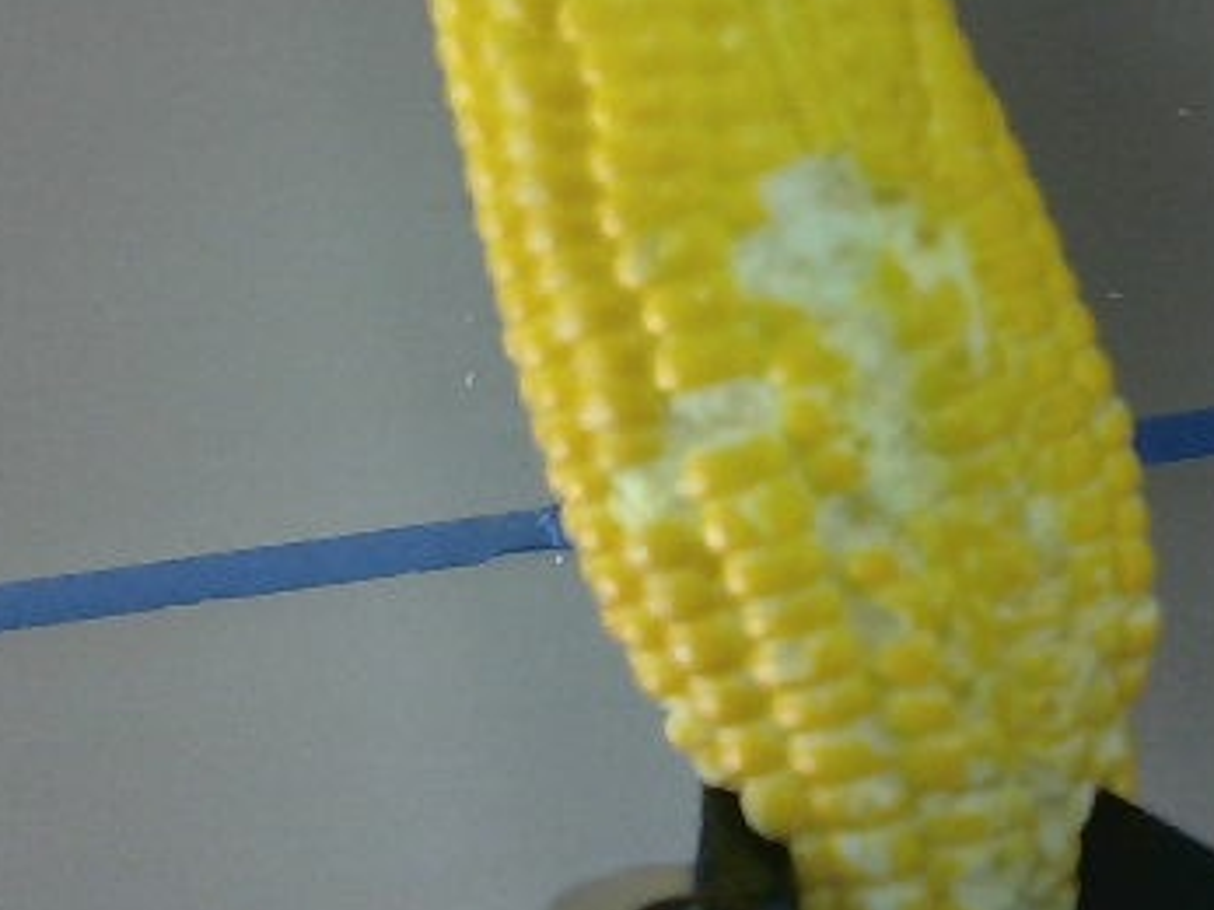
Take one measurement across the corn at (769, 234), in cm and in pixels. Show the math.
Real span ≈ 4.6 cm
Endpoints: (506, 332), (1011, 145)
Span in the image = √((1011 - 506)² + (332 - 145)²) = 539 px
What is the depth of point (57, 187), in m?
0.309
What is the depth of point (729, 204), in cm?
12.7
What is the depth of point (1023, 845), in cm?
12.3
